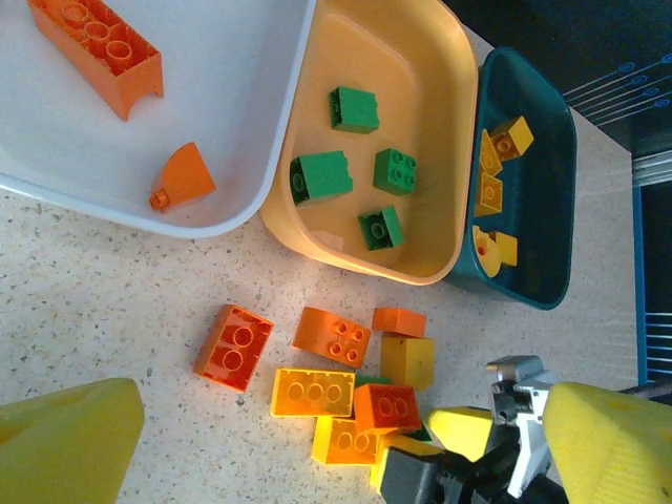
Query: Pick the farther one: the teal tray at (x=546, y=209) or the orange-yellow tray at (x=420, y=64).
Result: teal tray
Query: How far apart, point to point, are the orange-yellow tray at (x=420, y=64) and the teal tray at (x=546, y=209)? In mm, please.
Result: 210
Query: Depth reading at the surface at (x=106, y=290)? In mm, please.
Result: 242
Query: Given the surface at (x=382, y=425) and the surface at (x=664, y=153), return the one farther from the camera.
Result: surface at (x=664, y=153)
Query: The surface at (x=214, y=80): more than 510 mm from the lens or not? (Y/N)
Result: N
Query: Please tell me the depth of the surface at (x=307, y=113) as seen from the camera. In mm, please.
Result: 330
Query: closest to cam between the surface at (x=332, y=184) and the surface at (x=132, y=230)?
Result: surface at (x=132, y=230)
